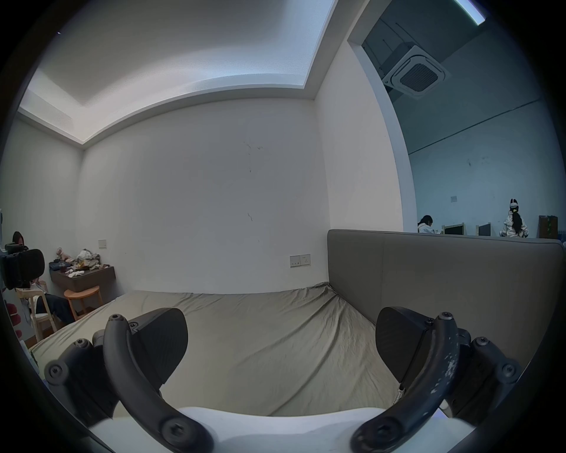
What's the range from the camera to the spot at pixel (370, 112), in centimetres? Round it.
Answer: About 68 centimetres.
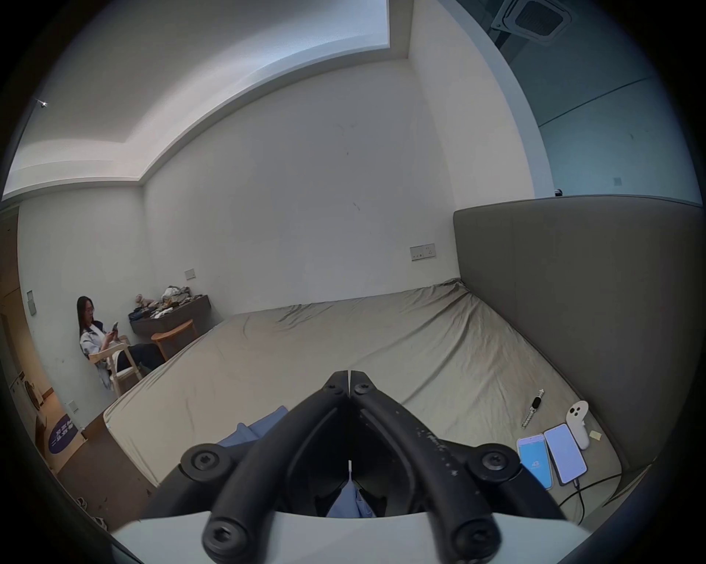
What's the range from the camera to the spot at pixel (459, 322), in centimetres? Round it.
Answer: About 85 centimetres.
